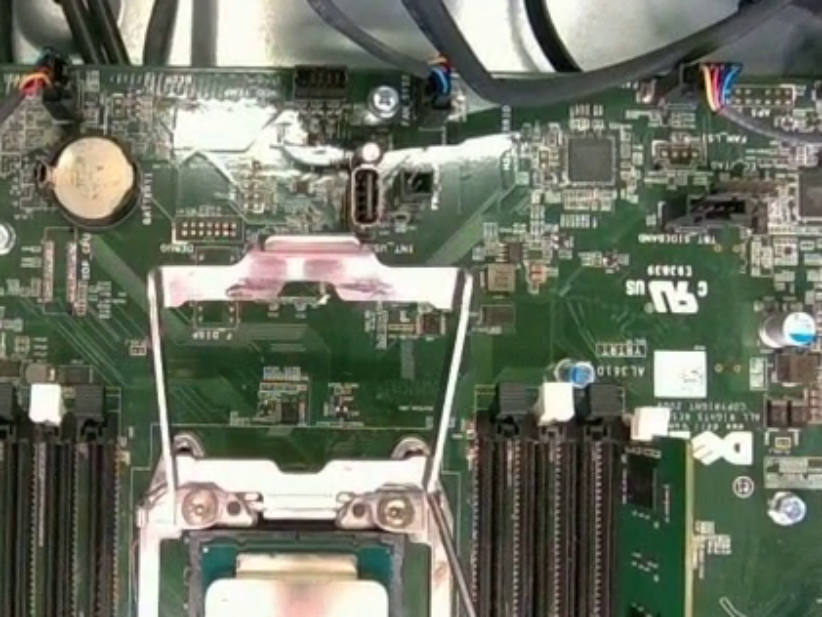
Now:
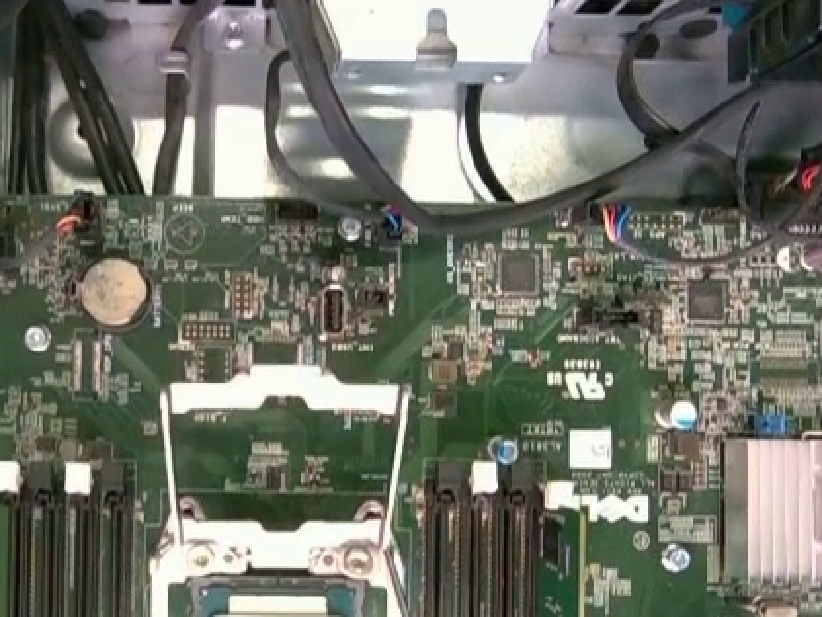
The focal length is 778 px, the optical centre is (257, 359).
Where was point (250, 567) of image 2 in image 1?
[262, 518]
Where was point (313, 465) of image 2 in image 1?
[339, 394]
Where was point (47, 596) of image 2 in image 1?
[10, 555]
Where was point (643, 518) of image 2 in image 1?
[745, 459]
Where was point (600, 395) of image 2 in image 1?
[691, 308]
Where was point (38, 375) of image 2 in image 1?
[0, 284]
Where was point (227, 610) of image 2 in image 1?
[233, 572]
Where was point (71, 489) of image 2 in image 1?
[37, 417]
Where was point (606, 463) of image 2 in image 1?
[699, 392]
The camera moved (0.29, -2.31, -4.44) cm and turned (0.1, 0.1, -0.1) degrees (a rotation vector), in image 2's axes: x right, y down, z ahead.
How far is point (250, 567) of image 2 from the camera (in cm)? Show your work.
Same point in image 1: (262, 518)
Lens distortion: small
Corrected for the turn = (262, 518) rotated by (-0.1, -0.1, 0.1) degrees = (260, 519)
Shift in y = 519 - 567 = -48 px
Pixels from centre = 519 - 359 = 160 px
Depth = (focal length * move down - pixels from centre * move ahead) / shift = (778 * (-2.31) - 160 * (-4.44)) / (-48) = (-1797.18 - (-710.4)) / (-48) = -1086.78 / (-48) = 22.6 cm
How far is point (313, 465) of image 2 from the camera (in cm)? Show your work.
Same point in image 1: (339, 394)
Lens distortion: small
Corrected for the turn = (339, 394) rotated by (-0.1, -0.1, 0.1) degrees = (338, 395)
Shift in y = 395 - 465 = -70 px
Pixels from centre = 395 - 359 = 36 px
Depth = (focal length * move down - pixels from centre * move ahead) / shift = (778 * (-2.31) - 36 * (-4.44)) / (-70) = (-1797.18 - (-159.84)) / (-70) = -1637.34 / (-70) = 23.4 cm
